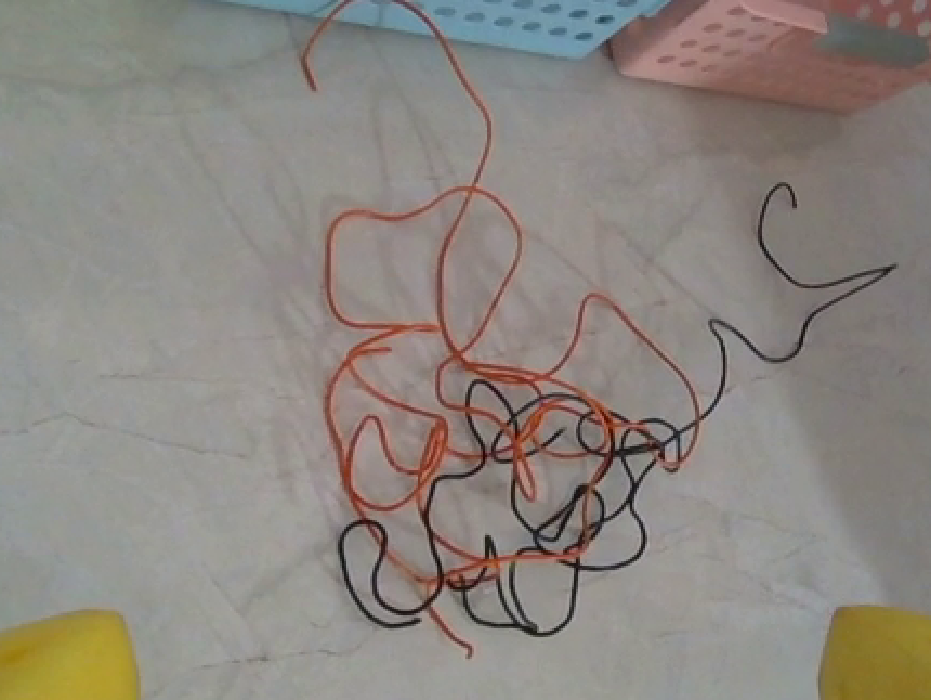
Input: With the gripper camera fixed, should the pink basket at pixel <802, 24> be shifted right or left to centre it horizontally?
Output: left
Input: Will the fingertips stop short of the pink basket at pixel <802, 24> if the gripper is pushed forward 0.54 m?
Output: no
